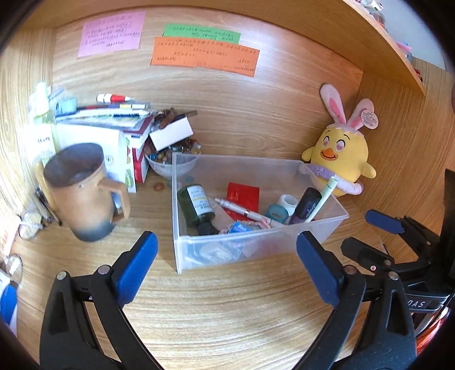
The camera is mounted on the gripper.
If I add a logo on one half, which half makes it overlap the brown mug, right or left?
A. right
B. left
B
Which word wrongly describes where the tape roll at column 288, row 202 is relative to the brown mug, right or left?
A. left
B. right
A
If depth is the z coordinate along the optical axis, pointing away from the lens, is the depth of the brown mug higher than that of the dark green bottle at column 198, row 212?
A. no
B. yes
A
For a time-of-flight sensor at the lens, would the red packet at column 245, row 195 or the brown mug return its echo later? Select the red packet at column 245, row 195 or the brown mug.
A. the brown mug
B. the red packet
B
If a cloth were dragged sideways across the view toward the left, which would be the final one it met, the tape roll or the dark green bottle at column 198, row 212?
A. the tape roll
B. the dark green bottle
B
